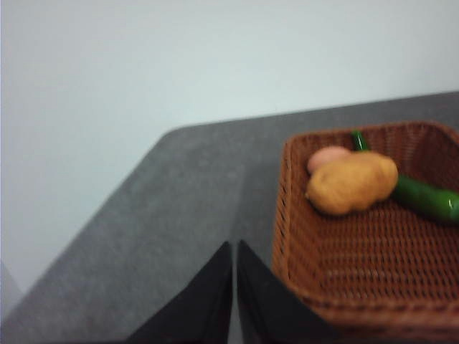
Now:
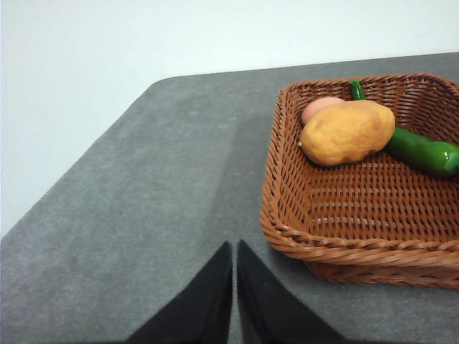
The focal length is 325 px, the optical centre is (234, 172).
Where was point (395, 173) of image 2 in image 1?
[402, 221]
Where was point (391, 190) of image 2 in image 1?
[399, 239]
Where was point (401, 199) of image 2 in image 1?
[410, 248]
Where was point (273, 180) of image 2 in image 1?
[282, 237]
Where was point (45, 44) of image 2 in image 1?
[63, 101]
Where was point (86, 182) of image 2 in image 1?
[102, 237]
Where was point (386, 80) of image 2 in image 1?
[386, 128]
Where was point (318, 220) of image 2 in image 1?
[329, 273]
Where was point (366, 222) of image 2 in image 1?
[376, 274]
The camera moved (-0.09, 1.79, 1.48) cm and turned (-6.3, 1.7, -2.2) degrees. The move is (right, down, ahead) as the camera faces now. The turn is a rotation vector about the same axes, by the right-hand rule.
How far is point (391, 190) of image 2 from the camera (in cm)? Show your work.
Same point in image 1: (399, 239)
Lens distortion: small
With the camera's turn undone = (399, 239) rotated by (6.3, -1.7, 2.2) degrees = (382, 208)
Shift in y = 208 − 190 = 18 px
Pixels from centre = 208 − 172 = 36 px
Depth = (focal length × move down − pixels from centre × move ahead) ÷ shift = (325 × 1.79 − 36 × 1.48) ÷ 18 = (581.75 − 53.28) ÷ 18 = 528.47 ÷ 18 = 29.4 cm
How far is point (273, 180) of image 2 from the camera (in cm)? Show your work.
Same point in image 1: (282, 237)
Lens distortion: small
With the camera's turn undone = (282, 237) rotated by (6.3, -1.7, 2.2) degrees = (270, 202)
Shift in y = 202 − 180 = 22 px
Pixels from centre = 202 − 172 = 30 px
Depth = (focal length × move down − pixels from centre × move ahead) ÷ shift = (325 × 1.79 − 30 × 1.48) ÷ 22 = (581.75 − 44.4) ÷ 22 = 537.35 ÷ 22 = 24.4 cm
